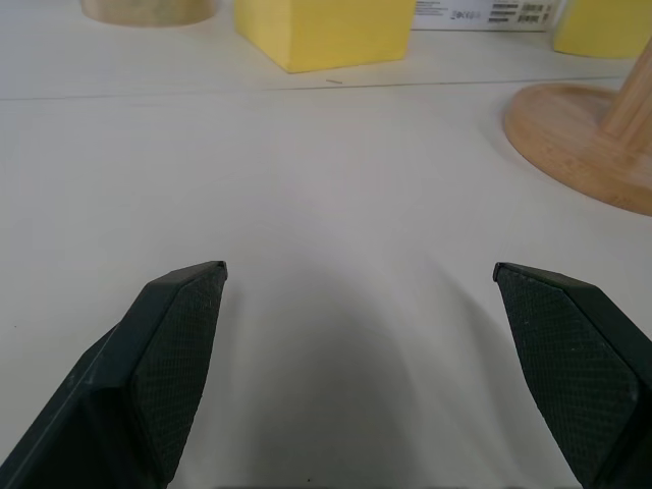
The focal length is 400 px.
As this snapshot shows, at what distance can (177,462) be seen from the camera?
0.07 m

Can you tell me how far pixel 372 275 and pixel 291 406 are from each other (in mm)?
55

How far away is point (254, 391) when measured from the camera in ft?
0.35

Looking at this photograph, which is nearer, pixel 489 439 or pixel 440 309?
pixel 489 439

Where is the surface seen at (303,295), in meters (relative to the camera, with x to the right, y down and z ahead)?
(-0.008, 0.017, 0.132)

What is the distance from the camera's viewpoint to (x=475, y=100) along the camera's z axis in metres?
0.26

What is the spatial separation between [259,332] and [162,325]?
0.182 ft

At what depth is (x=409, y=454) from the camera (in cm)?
10.1

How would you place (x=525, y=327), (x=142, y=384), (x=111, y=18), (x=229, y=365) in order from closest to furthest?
(x=142, y=384) → (x=525, y=327) → (x=229, y=365) → (x=111, y=18)

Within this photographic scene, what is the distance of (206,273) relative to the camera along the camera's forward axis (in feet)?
0.30

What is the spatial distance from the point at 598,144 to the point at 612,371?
194 mm

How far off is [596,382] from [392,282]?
0.08m

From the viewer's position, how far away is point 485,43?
0.36 meters

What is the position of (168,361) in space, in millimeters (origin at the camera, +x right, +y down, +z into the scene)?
(-27, 20, 68)

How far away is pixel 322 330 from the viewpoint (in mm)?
124

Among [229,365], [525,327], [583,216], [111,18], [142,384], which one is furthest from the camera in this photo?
[111,18]

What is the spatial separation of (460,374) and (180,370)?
0.08 meters

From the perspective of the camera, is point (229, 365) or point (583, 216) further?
point (583, 216)

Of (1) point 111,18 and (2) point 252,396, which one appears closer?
(2) point 252,396

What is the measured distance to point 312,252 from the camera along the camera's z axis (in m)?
0.15

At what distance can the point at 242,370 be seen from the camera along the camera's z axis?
0.11m

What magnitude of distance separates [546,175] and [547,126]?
35mm

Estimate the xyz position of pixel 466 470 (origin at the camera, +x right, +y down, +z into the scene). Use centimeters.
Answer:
(3.4, 5.5, 9.8)
